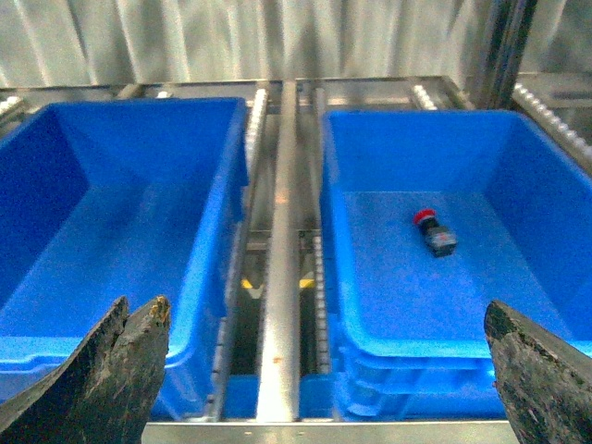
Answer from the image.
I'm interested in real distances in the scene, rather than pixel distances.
measured distance the point at (409, 250) to the point at (501, 355) - 20.8 inches
measured distance the point at (56, 388) to the point at (132, 390) - 0.7 inches
measured distance the point at (355, 397) to the point at (128, 243) - 17.9 inches
the point at (128, 243) depth - 24.5 inches
viewer distance to the point at (355, 397) - 13.8 inches
